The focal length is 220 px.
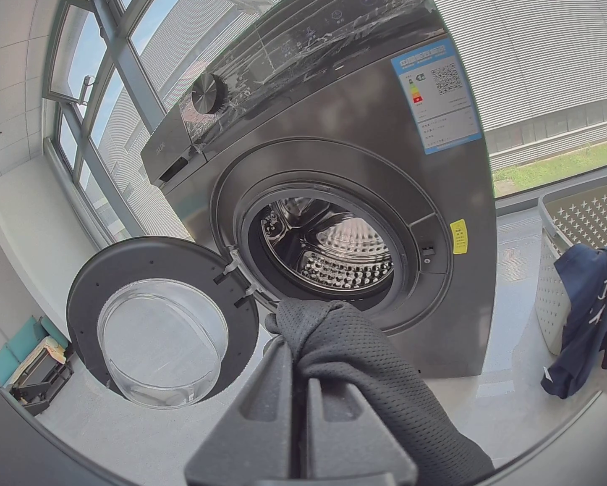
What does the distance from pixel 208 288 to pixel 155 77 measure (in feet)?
5.106

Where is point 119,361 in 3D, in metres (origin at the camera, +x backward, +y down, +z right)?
(-0.361, 0.277, -0.404)

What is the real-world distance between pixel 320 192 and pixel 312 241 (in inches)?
18.21

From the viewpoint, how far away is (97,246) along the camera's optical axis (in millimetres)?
2580

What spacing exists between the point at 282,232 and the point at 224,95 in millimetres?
546

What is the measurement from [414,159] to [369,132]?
0.200 ft

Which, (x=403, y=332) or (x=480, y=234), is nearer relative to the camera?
(x=480, y=234)

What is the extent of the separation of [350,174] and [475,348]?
445 mm

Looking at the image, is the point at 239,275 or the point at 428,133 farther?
the point at 239,275

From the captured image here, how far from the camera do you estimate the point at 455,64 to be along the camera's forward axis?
0.475 feet

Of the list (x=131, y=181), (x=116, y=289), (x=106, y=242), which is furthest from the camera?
(x=106, y=242)

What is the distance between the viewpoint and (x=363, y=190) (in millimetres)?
280

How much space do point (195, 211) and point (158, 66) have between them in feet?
4.613

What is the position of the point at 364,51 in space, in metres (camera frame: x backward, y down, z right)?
(-0.167, -0.191, 0.064)

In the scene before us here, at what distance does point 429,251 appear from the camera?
290mm

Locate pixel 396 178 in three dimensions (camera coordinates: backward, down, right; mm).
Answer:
(-246, -77, 114)

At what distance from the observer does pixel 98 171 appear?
178.0cm

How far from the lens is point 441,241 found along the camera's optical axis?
27.0 cm

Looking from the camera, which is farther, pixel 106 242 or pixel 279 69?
pixel 106 242

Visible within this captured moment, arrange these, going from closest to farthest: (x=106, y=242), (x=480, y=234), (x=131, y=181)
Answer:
(x=480, y=234), (x=131, y=181), (x=106, y=242)

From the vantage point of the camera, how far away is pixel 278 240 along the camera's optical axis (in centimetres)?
73.6

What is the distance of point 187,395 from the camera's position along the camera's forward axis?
38.8 centimetres

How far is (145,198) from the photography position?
6.126 feet
